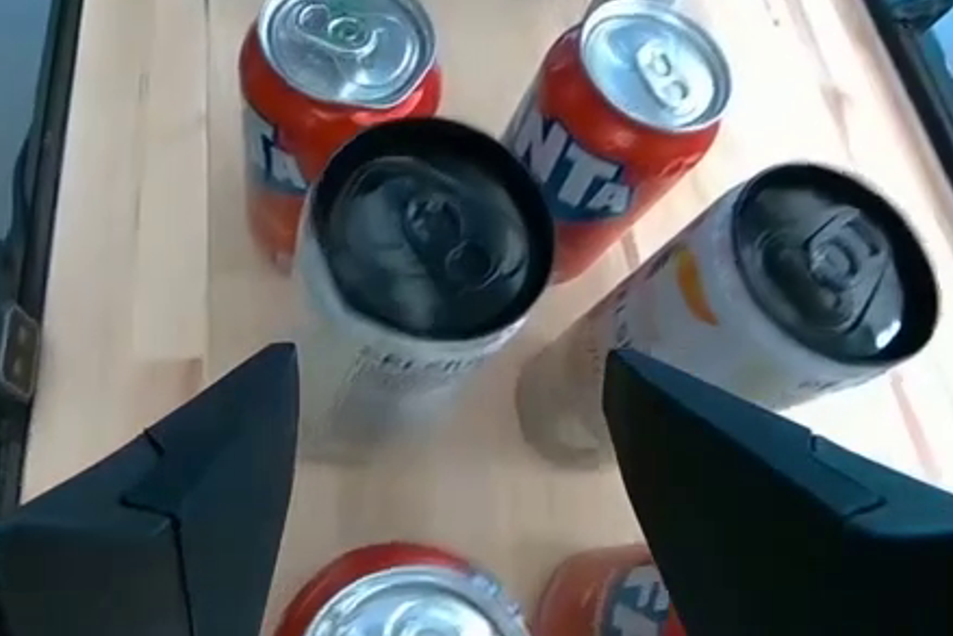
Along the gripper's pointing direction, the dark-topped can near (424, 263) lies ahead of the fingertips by 0.04 metres.
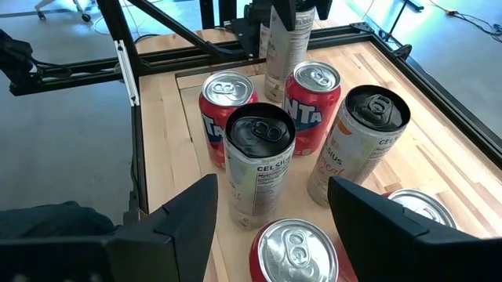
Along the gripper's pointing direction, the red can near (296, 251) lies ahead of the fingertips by 0.04 metres.
